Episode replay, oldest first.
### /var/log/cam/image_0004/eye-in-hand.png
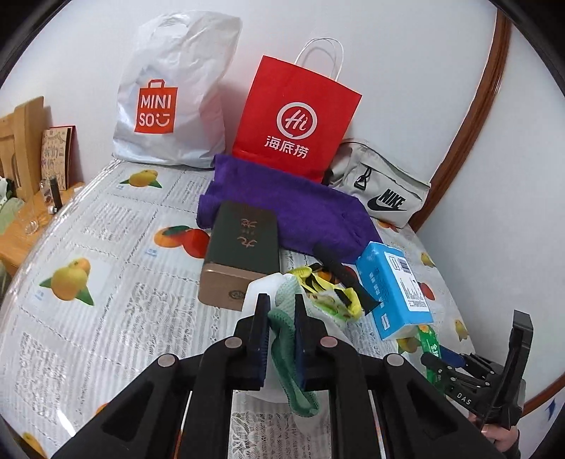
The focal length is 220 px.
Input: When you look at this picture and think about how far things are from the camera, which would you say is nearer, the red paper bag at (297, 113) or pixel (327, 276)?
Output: Pixel (327, 276).
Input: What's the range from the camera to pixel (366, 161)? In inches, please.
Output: It's roughly 19.2 inches from the lens.
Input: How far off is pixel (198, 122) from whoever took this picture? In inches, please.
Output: Its depth is about 12.6 inches.
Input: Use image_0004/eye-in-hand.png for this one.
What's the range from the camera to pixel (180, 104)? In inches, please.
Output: It's about 11.1 inches away.
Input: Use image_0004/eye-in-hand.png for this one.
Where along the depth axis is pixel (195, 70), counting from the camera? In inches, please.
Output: It's roughly 9.9 inches from the lens.
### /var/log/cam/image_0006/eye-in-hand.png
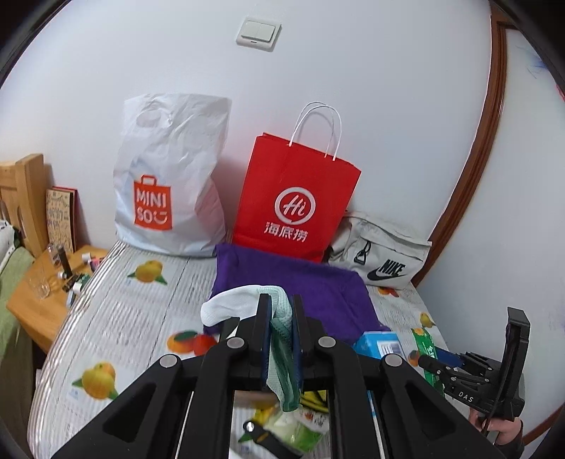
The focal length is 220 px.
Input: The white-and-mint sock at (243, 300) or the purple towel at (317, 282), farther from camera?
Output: The purple towel is deeper.
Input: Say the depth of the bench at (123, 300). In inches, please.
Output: Close to 11.8 inches.
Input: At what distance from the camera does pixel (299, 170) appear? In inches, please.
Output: The camera is 16.0 inches from pixel (299, 170).
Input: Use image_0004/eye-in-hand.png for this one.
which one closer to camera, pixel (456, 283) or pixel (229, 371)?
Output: Pixel (229, 371), I think.
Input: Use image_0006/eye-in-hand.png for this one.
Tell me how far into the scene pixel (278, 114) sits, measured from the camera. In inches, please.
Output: Estimated at 17.4 inches.
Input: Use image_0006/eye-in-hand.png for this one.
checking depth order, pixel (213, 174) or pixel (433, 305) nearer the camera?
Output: It's pixel (213, 174).
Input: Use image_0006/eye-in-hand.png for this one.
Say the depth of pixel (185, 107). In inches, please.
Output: About 9.9 inches from the camera.
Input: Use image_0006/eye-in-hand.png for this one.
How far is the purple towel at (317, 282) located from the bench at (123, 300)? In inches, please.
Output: I get 16.5 inches.
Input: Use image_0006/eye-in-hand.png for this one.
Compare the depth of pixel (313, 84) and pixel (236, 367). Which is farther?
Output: Pixel (313, 84).
